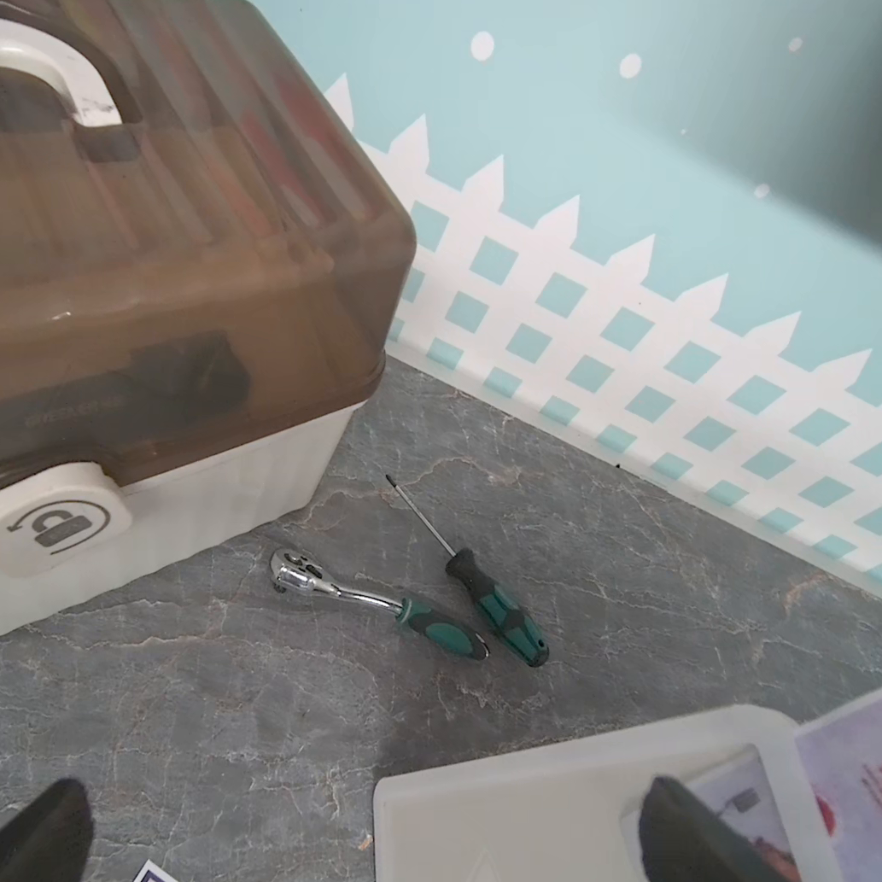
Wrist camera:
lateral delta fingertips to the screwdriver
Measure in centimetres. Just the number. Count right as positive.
8
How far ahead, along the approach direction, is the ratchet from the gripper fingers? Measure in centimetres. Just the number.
24
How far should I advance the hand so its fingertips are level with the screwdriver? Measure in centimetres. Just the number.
27
